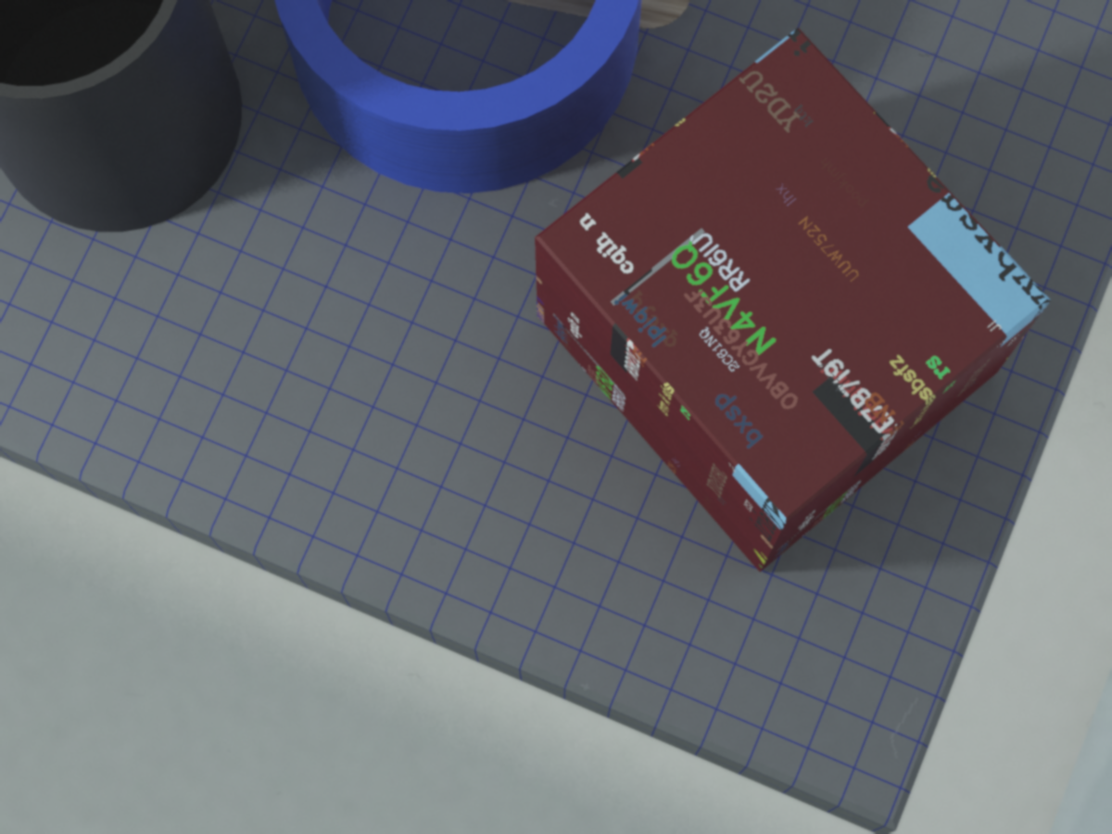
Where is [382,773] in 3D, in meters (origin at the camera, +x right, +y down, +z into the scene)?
(-0.100, 0.205, 1.304)

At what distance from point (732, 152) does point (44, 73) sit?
200mm

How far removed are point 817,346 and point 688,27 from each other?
0.437 ft

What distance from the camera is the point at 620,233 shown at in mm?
543

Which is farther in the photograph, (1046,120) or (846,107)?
(1046,120)

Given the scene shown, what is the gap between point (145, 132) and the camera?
55.9cm

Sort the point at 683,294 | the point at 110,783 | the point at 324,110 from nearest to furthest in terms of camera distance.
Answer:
the point at 683,294 < the point at 324,110 < the point at 110,783

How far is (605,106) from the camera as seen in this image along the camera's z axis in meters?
0.608

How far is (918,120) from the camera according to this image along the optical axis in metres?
0.623

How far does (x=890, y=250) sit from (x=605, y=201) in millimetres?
69

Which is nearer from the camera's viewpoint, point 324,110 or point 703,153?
point 703,153

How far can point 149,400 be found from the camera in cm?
60.5

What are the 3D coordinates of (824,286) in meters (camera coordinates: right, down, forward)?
(0.064, -0.031, 0.540)

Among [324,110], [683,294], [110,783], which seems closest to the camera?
[683,294]

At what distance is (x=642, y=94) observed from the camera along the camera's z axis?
2.051 feet

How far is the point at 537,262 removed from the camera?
562 mm

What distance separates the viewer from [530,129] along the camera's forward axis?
581mm

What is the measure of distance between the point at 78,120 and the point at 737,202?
0.158 metres

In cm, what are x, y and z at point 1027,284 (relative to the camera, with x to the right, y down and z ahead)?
(11.2, -3.1, 54.0)

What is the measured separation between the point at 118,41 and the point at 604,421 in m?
0.171

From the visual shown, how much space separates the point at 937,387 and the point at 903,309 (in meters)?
0.021

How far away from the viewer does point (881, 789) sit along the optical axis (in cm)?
58.1
